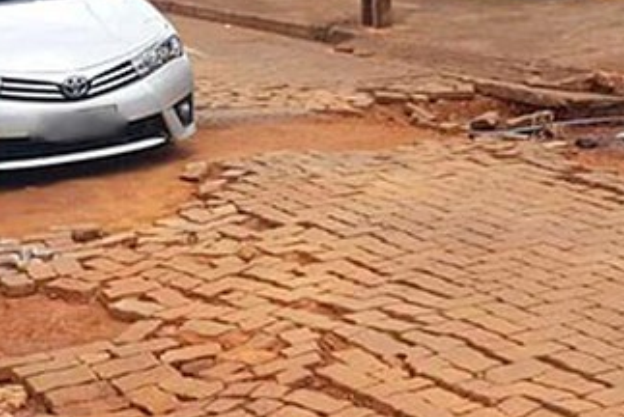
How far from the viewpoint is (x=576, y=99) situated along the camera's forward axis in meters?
10.3

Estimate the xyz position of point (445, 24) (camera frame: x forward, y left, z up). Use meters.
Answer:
(14.81, -1.27, 1.75)

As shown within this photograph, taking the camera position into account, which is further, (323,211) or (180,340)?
(323,211)

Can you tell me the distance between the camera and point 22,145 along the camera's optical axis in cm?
863

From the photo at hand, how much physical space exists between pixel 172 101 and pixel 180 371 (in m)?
3.76

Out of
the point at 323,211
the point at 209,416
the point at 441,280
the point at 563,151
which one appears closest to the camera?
the point at 209,416

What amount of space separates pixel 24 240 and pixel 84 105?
131 centimetres

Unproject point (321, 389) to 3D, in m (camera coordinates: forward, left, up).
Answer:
(5.29, -0.03, -0.61)

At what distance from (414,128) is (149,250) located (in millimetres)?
3382

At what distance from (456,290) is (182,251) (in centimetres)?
148

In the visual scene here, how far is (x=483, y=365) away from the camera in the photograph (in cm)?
536

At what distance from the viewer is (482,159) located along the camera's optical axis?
891 centimetres

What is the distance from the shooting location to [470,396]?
16.7 feet

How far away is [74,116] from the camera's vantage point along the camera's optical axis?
863 centimetres

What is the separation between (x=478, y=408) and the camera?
4985 millimetres

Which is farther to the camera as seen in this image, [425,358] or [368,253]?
[368,253]

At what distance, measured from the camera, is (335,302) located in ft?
20.3

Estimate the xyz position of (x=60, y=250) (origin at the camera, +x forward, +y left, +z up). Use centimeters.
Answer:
(734, 118, -19)

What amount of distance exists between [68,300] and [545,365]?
7.28 feet

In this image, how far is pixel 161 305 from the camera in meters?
6.34

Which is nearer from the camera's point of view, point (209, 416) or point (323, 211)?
point (209, 416)

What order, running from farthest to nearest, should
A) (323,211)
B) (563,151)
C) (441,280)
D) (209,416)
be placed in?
(563,151) > (323,211) > (441,280) > (209,416)

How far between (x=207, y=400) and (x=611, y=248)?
234 centimetres
